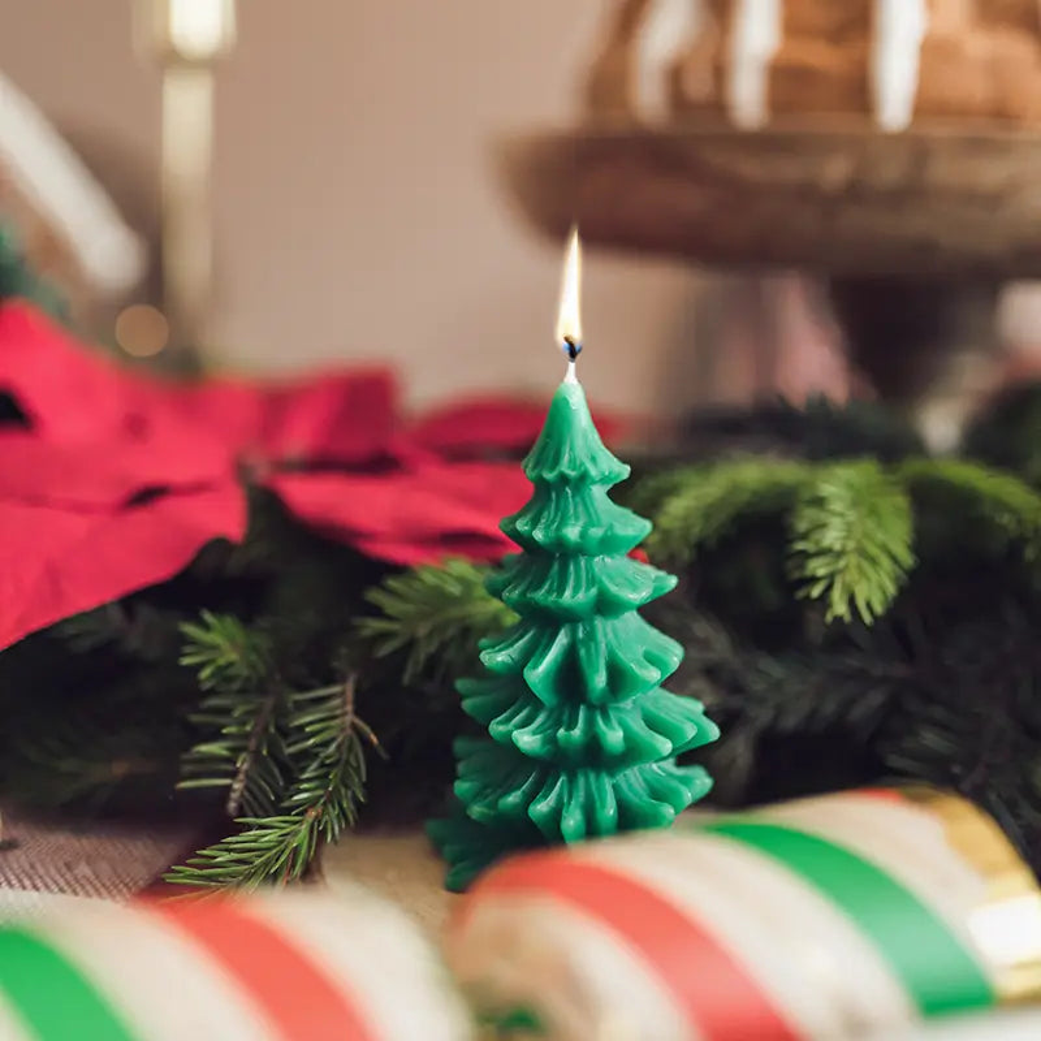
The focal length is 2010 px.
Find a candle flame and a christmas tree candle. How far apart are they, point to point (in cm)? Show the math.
Candle flame: at (571, 297), depth ≈ 41.1 cm
Christmas tree candle: at (570, 662), depth ≈ 41.2 cm
Offset across the image ≈ 7.5 cm
Depth offset = 41.2 - 41.1 = 0.1 cm
Total distance = sqrt(offset across the image^2 + depth offset^2) = sqrt(7.5^2 + 0.1^2) = 7.5 cm
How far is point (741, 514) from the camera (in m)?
0.541
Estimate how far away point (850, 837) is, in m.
0.376
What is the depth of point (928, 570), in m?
0.545
